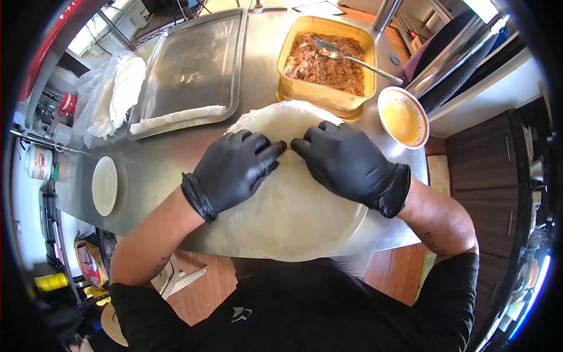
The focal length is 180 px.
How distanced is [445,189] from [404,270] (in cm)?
75.1

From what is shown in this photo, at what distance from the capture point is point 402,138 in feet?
0.907

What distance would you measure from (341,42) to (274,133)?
238mm

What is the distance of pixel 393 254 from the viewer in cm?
103.2

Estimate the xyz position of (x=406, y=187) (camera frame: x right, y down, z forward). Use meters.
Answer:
(0.144, 0.010, 0.175)

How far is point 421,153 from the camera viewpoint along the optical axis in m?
0.291

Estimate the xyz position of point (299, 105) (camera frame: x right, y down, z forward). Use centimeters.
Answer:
(2.5, -11.7, 27.1)

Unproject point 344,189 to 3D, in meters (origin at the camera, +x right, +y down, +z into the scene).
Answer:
(0.071, 0.013, 0.200)

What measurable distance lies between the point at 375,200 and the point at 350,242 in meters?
0.296

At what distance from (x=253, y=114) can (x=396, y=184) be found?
22.2 centimetres

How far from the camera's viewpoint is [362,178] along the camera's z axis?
188 millimetres

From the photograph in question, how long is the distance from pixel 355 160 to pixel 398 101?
0.715 ft

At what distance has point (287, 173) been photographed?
10.82 inches

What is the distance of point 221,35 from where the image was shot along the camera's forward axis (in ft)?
1.069

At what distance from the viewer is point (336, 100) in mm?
265

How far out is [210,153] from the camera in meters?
0.217

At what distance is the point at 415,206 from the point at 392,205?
35 millimetres

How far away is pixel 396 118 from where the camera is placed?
0.284 m
